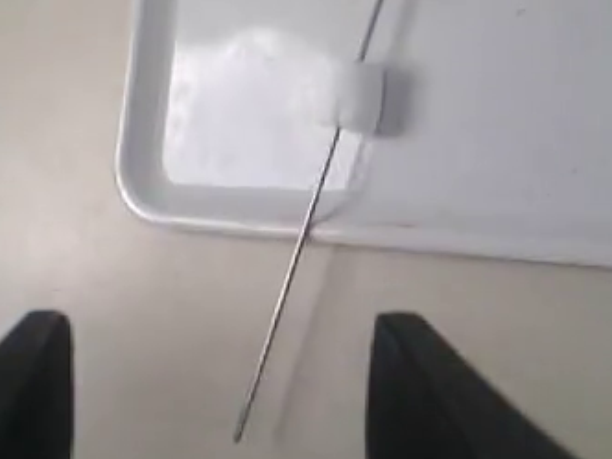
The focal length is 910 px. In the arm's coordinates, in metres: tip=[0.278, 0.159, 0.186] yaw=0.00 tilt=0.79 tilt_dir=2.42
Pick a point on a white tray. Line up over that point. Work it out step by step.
White tray: at (605, 61)
Where the gripper would land: (605, 320)
Gap right in the picture ≈ 0.001 m
Gap up in the picture ≈ 0.082 m
Picture right, in the arm's axes = (cos(yaw), sin(yaw)) = (cos(0.00), sin(0.00)) = (1.000, 0.000)
Picture up, in the arm's axes = (-sin(yaw), cos(yaw)) = (0.000, 1.000)
Move = gap right × picture right + gap up × picture up = 0.001 × (1.000, 0.000) + 0.082 × (0.000, 1.000) = (0.001, 0.082) m
New position = tip + move = (0.278, 0.159) + (0.001, 0.082) = (0.279, 0.241) m
Distance to move = √(0.001² + 0.082²) = 0.082 m
Lined up to begin with (within 0.02 m)? 0.082 ≥ 0.02, so no
